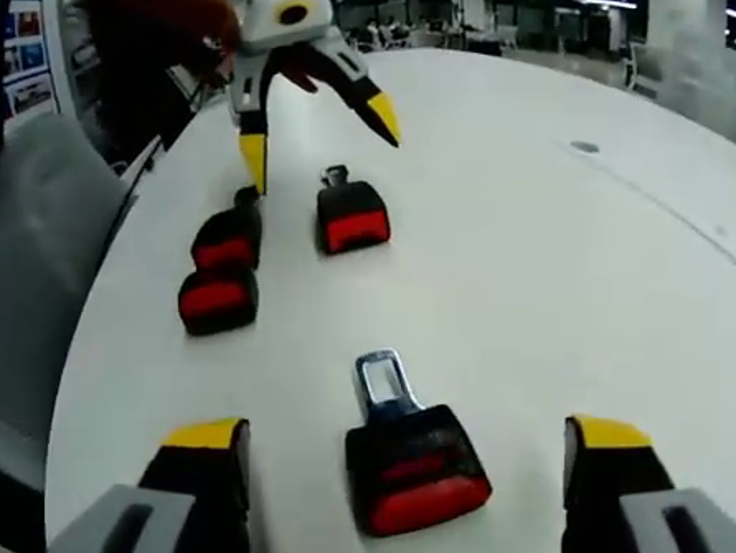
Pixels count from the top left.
Q: Assess if the surface at (238, 73) is at a larger distance from the camera than the surface at (320, 147). Write 1 for yes and 0 for no.
A: 0
Q: Need depth of the surface at (490, 311) from the camera.
A: From the lens, the surface at (490, 311) is about 19.3 cm away.
Q: From the camera, how far is the surface at (433, 489)?
A: Along the camera's viewing axis, the surface at (433, 489) is 9.8 cm out.
Q: I need to know which is nearer the camera, the surface at (324, 53) or the surface at (611, 441).
A: Looking at the surface at (324, 53) and the surface at (611, 441), what sits nearer the lens is the surface at (611, 441).
Q: Say the depth of the surface at (578, 32).
A: The z-distance from the camera to the surface at (578, 32) is 370.9 cm.
Q: Tell me how far it is between the surface at (578, 32) and the surface at (611, 441).
A: As the crow flies, the surface at (578, 32) to the surface at (611, 441) is 619.5 cm.
